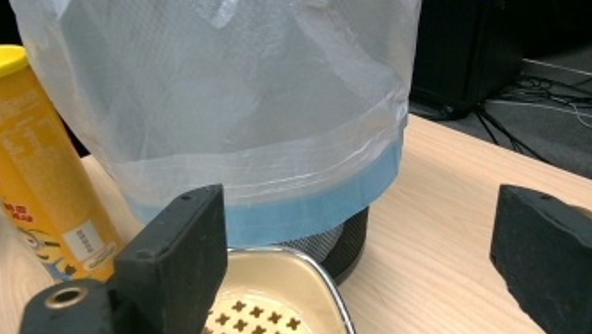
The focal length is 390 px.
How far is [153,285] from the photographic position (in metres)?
0.067

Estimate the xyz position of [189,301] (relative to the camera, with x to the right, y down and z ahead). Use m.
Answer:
(-0.021, 0.027, 0.077)

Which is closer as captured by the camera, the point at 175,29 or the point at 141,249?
the point at 141,249

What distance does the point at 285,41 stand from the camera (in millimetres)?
172

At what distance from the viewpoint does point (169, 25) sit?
7.03 inches

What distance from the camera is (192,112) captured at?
7.49 inches

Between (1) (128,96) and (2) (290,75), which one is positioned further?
(1) (128,96)

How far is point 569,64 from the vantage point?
6.664 feet

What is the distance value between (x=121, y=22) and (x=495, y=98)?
2155 mm

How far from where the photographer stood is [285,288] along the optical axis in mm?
217

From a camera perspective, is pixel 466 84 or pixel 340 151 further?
pixel 466 84

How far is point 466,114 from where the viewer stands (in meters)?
1.861

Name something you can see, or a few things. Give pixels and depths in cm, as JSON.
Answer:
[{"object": "bowl", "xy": [304, 265], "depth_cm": 20.9}]

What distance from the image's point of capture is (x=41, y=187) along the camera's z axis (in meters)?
0.297

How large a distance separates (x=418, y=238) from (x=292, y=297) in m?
0.216

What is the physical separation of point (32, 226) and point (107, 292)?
0.986 ft

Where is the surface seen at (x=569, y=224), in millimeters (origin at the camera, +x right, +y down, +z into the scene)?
(53, 11, 70)

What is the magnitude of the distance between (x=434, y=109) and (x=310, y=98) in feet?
6.084
